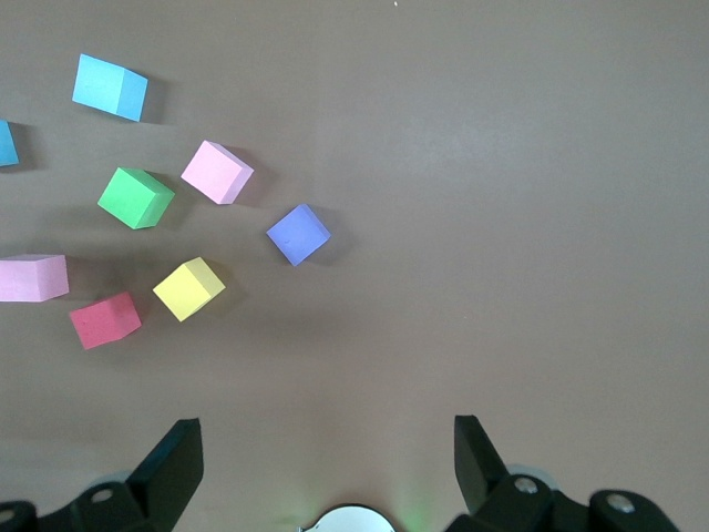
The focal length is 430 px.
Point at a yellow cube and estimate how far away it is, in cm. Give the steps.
Location: (193, 285)
Opposite edges: (167, 306), (211, 270)
Size in the image = √((211 - 167)² + (306 - 270)²) = 57 px
Physical size ≈ 7.7 cm
Depth = focal length × physical size / size in the image = 430 × 7.7 / 57 = 58.1 cm
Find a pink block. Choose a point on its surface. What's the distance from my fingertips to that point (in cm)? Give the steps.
Where the fingertips would meet: pixel (328, 423), depth ≈ 16.4 cm
Pink block: pixel (215, 171), depth ≈ 56.4 cm
Forward = object depth - fingertip depth = 56.4 - 16.4 = 40.0 cm
Right of the fingertips ≈ -17.6 cm
Down from the fingertips ≈ -18.7 cm
Straight-line distance = √(forward² + right² + down²) = √(40.0² + (-17.6)² + (-18.7)²) = 47.5 cm
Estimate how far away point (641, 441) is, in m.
0.675
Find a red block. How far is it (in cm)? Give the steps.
Location: (104, 321)
Opposite edges: (98, 302), (113, 340)
Size in the image = √((113 - 98)² + (340 - 302)²) = 41 px
Physical size ≈ 5.8 cm
Depth = focal length × physical size / size in the image = 430 × 5.8 / 41 = 60.8 cm
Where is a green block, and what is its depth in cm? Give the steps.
Location: (136, 198)
Opposite edges: (122, 221), (149, 175)
Size in the image = √((149 - 122)² + (221 - 175)²) = 53 px
Physical size ≈ 7.5 cm
Depth = focal length × physical size / size in the image = 430 × 7.5 / 53 = 60.8 cm
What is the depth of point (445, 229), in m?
0.626
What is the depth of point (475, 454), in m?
0.123
